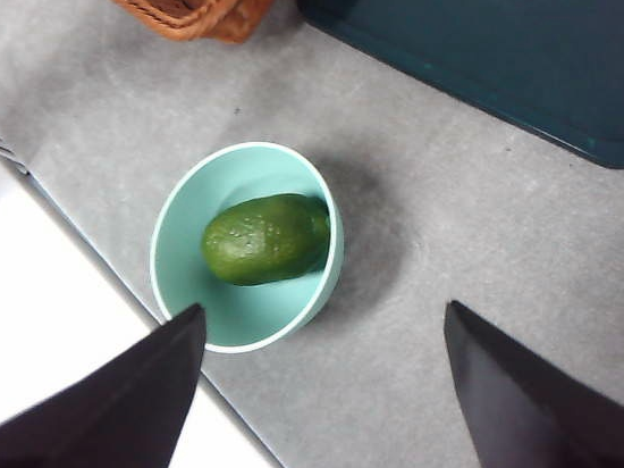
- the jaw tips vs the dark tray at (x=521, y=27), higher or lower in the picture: lower
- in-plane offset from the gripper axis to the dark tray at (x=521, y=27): 5 inches right, 2 inches up
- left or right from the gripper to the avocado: left
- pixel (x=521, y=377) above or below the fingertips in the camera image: below
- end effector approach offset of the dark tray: 9 inches
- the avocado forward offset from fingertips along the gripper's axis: 6 inches
